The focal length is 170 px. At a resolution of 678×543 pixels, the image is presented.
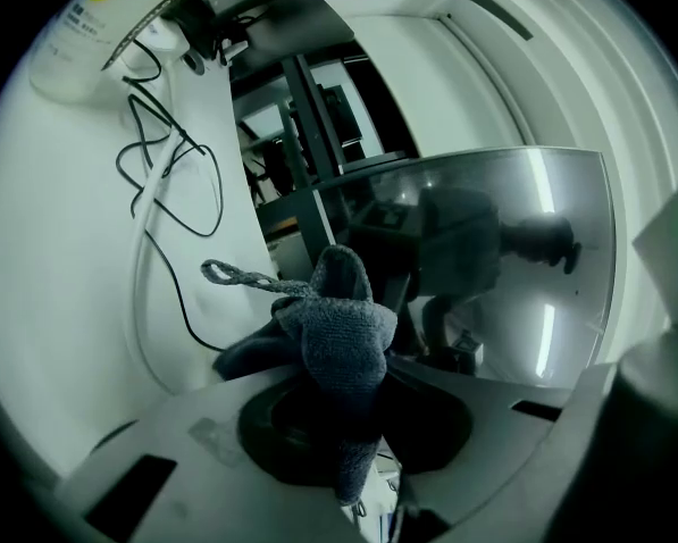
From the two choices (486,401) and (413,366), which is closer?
(486,401)

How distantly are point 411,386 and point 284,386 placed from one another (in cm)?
5.5

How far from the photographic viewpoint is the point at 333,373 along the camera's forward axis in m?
0.07

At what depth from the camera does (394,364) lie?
0.256 feet

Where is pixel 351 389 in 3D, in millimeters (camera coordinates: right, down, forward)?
(5, 55, 71)

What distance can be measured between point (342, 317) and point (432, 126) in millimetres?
684

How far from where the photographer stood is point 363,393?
0.230 ft

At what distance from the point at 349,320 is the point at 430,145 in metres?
0.63

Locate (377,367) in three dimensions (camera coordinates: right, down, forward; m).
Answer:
(0.017, 0.043, 0.070)

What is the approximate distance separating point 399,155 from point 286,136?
948 millimetres

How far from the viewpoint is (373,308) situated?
0.08 metres

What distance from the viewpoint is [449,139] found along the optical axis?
424 mm

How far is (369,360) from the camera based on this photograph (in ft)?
0.23

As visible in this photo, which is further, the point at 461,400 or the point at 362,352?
the point at 362,352

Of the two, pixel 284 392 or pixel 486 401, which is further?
pixel 284 392

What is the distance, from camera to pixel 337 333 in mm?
74

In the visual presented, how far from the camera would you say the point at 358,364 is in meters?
0.07

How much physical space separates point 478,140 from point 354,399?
798 mm

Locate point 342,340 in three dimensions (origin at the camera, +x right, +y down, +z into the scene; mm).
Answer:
(1, 31, 73)

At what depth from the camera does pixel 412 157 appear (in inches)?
18.98
